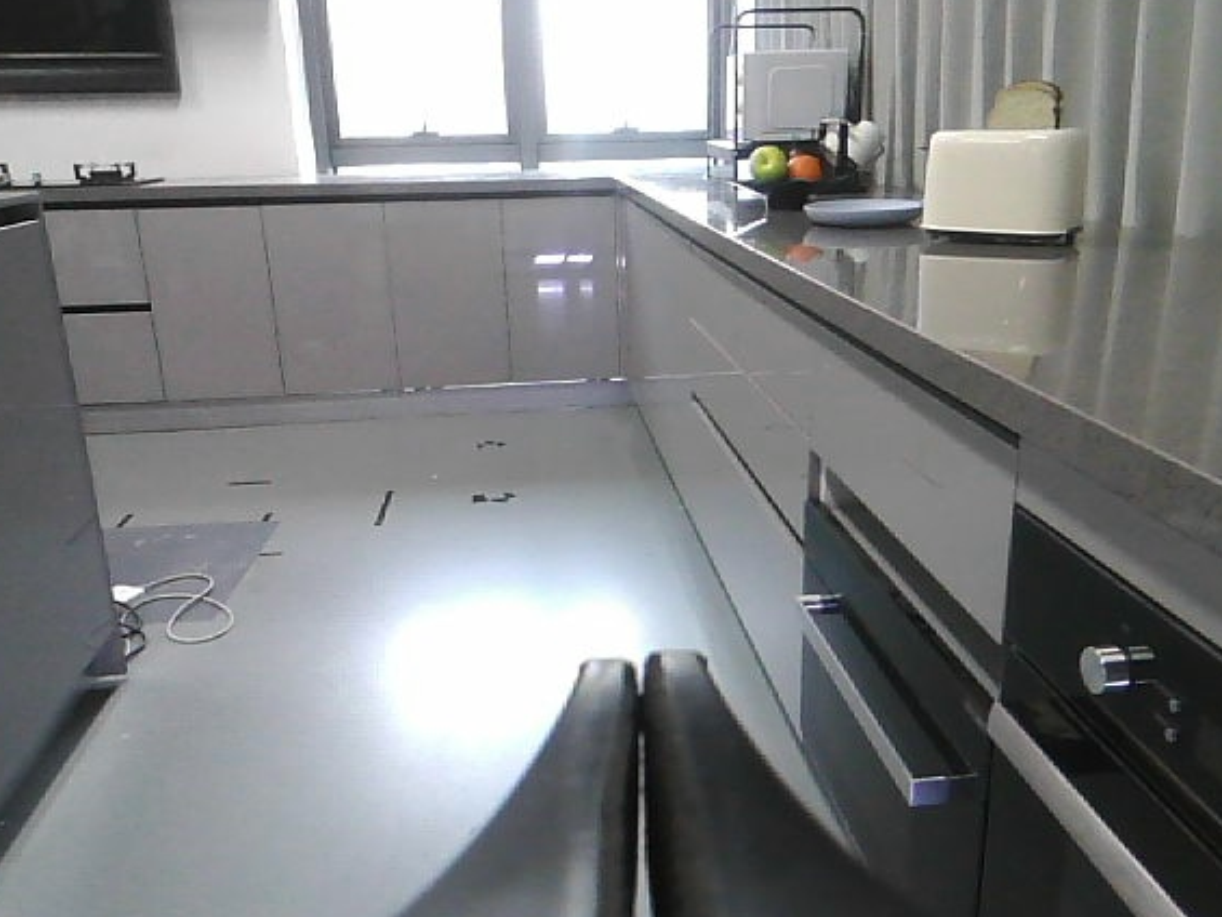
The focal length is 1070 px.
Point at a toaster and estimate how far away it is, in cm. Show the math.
Pixel: (995, 182)
Endpoints: (1004, 130), (1004, 236)
Size in pixels = 236 − 130 = 106 px
Physical size ≈ 14.9 cm
Distance = focal length × physical size ÷ size in pixels = 1070 × 14.9 ÷ 106 = 150.4 cm
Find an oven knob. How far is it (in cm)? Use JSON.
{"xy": [1106, 667], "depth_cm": 70.9}
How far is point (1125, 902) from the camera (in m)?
0.70
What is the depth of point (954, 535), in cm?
97.6
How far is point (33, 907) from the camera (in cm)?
148.5
